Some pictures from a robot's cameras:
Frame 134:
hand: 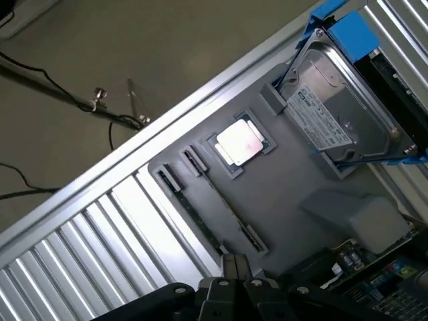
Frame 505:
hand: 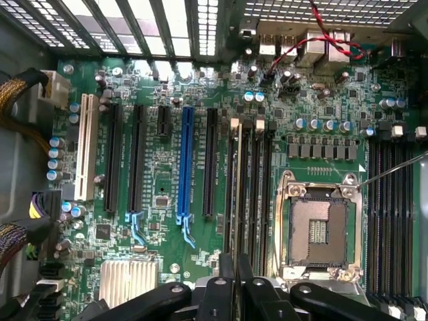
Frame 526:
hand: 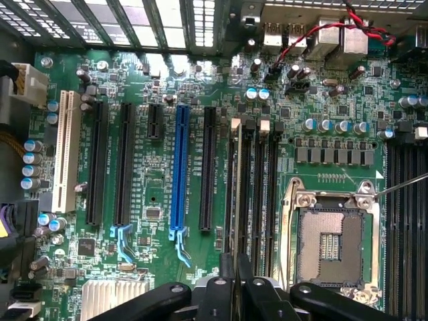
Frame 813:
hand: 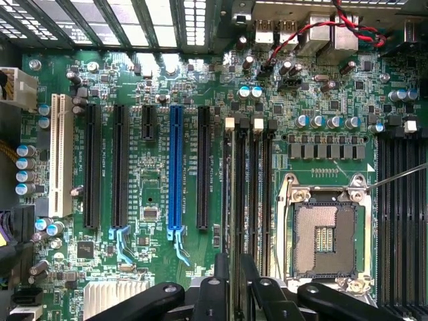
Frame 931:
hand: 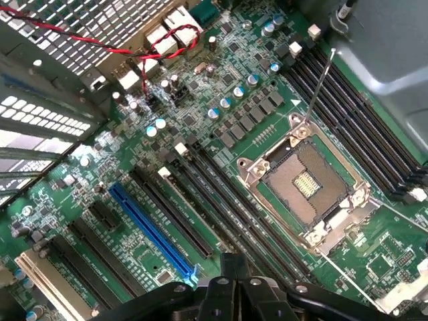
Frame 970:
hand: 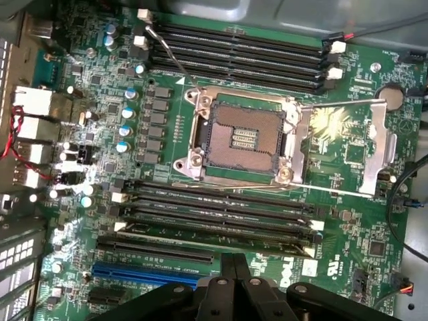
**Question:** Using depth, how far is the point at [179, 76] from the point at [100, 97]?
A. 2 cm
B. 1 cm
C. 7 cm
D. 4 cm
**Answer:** C

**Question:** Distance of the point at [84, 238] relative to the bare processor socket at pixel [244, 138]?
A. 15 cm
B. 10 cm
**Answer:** A

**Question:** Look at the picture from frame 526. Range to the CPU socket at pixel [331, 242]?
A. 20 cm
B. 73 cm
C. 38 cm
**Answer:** A

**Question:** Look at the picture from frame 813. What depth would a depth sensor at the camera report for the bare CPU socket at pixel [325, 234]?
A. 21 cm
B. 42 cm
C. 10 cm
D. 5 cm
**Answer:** A

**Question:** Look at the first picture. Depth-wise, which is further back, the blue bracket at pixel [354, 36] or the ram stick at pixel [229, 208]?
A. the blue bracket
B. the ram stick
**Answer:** B

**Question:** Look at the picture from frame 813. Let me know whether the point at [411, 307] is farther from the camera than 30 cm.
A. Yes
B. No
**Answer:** B

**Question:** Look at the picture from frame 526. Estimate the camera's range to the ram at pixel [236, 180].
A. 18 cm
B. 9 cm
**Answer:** A

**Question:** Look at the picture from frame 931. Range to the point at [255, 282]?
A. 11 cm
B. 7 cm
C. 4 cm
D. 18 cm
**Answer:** A

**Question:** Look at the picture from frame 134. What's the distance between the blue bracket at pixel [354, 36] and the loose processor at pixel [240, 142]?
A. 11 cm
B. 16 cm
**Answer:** B

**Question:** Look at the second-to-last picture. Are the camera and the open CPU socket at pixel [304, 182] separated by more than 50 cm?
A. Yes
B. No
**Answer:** B

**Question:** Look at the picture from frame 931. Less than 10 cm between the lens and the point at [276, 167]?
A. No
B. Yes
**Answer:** A

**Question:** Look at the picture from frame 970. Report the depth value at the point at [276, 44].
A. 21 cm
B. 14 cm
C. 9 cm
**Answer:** A

